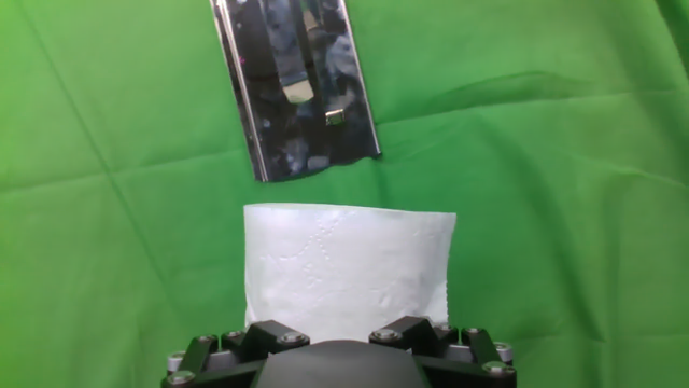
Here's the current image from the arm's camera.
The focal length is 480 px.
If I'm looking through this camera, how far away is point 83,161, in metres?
Its depth is about 0.402 metres.
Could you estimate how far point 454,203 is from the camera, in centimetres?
Approximately 37.3 centimetres.
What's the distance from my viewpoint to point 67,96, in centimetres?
About 40.6 centimetres.
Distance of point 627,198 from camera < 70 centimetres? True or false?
True
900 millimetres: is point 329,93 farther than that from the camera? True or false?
False
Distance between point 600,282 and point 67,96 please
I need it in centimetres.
Best guess: 44.6 centimetres.
